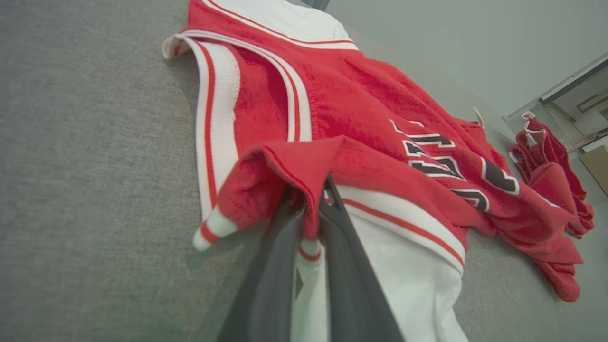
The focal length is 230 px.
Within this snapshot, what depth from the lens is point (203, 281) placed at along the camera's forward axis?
9.9 centimetres

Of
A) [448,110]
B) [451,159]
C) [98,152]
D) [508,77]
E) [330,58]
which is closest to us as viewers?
[98,152]

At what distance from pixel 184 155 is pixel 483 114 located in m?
0.494

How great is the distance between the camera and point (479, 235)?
20.5 cm

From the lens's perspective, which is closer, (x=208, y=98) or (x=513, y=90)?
(x=208, y=98)

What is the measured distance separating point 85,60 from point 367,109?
0.553ft

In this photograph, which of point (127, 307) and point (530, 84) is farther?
point (530, 84)

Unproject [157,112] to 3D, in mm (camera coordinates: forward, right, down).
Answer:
(123, -78, -27)

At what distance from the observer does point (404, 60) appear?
0.364 metres

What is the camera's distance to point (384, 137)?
156mm

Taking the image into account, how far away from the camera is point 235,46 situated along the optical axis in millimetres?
144

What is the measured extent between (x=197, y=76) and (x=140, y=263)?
0.110 metres

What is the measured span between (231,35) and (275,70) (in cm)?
3.8

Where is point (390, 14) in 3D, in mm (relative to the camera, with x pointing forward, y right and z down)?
(642, 244, -416)

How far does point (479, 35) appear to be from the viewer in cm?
69.7

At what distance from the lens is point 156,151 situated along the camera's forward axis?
0.114m

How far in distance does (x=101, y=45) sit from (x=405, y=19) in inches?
29.50

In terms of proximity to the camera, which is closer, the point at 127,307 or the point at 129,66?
the point at 127,307

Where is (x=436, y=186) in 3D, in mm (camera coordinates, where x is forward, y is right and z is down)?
(152, 88, 16)

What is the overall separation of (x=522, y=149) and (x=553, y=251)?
195mm

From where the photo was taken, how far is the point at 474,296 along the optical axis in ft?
0.559

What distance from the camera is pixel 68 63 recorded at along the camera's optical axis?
11.4cm

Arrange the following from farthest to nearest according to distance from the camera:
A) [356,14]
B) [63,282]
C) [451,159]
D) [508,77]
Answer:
1. [508,77]
2. [356,14]
3. [451,159]
4. [63,282]
